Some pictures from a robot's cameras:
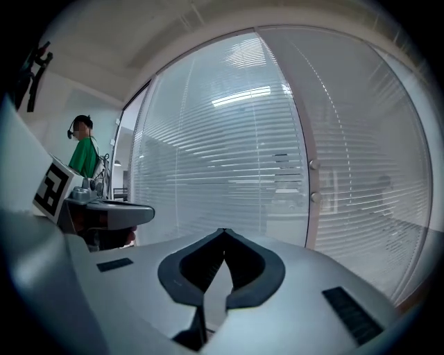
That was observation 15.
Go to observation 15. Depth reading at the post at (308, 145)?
10.2 inches
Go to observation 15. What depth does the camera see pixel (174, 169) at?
18.2 inches
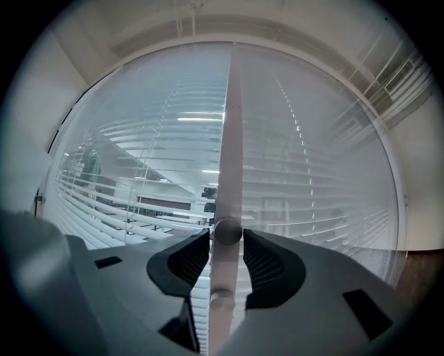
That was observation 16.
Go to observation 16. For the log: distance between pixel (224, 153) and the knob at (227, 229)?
4.0 inches
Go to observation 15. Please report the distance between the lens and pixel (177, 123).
18.5 inches
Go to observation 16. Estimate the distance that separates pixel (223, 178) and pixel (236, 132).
3.1 inches
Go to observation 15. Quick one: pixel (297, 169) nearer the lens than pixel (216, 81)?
yes
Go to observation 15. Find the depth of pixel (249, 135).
13.4 inches
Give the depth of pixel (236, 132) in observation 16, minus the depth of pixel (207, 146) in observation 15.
-9.4 inches
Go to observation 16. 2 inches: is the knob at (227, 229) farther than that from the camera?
yes
